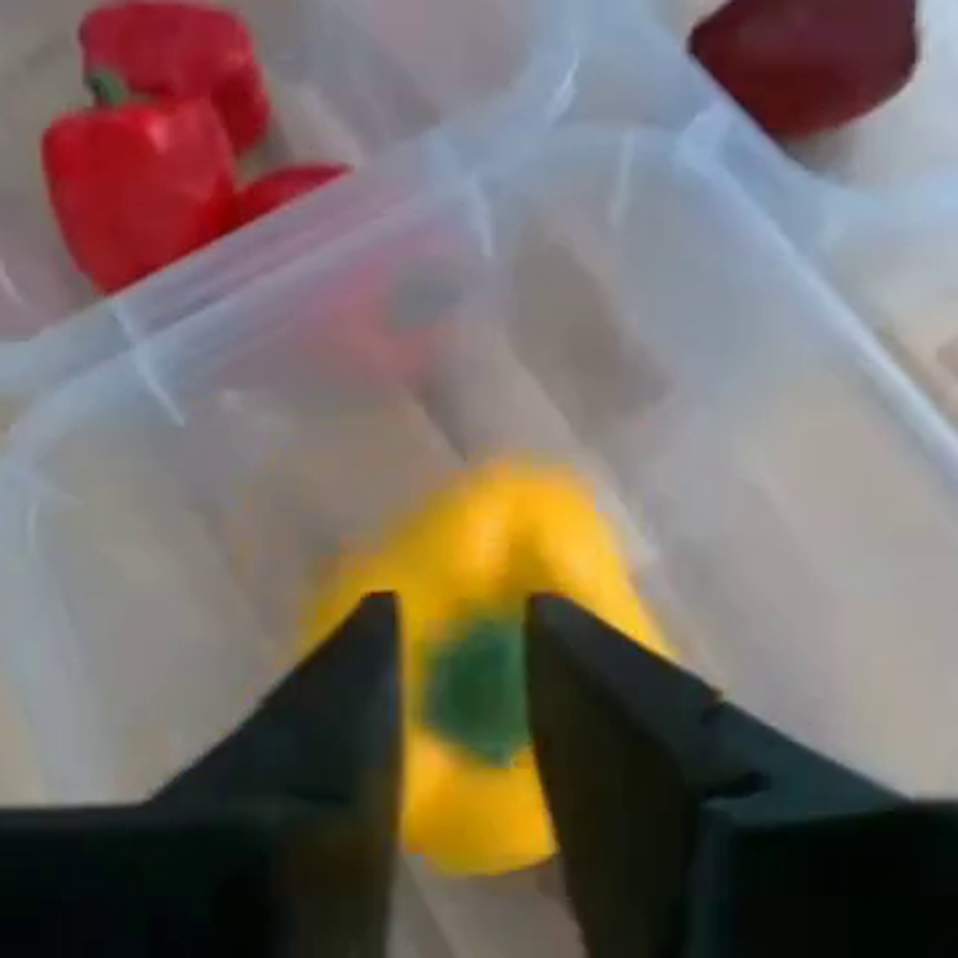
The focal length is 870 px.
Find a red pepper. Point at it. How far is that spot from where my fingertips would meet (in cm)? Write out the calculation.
Where the fingertips would meet: at (483, 630), depth ≈ 10.9 cm
Red pepper: at (142, 174), depth ≈ 30.7 cm
Forward = object depth − fingertip depth = 30.7 − 10.9 = 19.8 cm
Right of the fingertips ≈ -10.2 cm
Down from the fingertips ≈ -12.9 cm
Distance = √(forward² + right² + down²) = √(19.8² + (-10.2)² + (-12.9)²) = 25.7 cm
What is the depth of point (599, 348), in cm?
35.0
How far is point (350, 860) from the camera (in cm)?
6.1
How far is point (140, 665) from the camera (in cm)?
32.9
